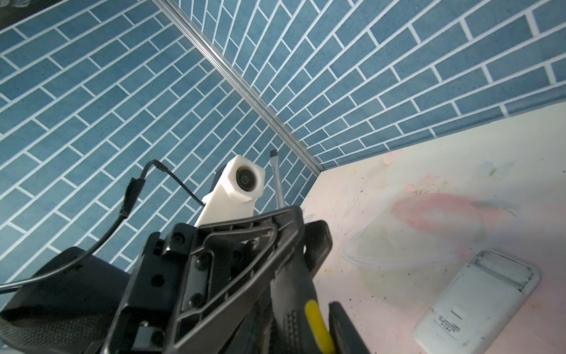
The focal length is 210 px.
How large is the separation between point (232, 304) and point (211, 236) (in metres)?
0.044

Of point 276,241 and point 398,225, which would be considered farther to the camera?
point 398,225

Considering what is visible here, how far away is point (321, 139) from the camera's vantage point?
75.9 centimetres

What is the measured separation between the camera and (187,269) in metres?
0.121

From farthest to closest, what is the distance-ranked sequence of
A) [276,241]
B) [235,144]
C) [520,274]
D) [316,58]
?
1. [235,144]
2. [316,58]
3. [520,274]
4. [276,241]

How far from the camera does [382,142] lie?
0.610m

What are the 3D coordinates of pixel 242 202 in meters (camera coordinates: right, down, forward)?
(-0.036, 0.022, 0.193)

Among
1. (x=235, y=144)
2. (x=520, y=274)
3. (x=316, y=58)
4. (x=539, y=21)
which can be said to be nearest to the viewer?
(x=520, y=274)

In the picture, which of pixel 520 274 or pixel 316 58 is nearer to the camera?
pixel 520 274

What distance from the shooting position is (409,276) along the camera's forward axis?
301 mm

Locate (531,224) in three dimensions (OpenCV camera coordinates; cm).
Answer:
(29.3, 5.1, 23.5)

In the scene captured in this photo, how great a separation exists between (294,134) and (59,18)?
0.689 m

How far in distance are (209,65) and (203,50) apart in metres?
0.043

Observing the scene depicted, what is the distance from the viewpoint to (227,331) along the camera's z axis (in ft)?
0.322

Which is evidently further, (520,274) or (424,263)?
(424,263)

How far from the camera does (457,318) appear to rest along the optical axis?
0.704 ft

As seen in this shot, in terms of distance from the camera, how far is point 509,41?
32.3cm

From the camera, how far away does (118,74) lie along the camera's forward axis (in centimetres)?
63.0

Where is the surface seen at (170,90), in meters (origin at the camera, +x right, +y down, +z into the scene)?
(-0.339, -0.241, 0.684)

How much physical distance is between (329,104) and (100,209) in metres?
0.661

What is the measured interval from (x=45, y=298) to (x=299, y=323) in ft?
0.565

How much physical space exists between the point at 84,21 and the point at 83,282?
2.445ft

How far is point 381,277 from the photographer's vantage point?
0.335m
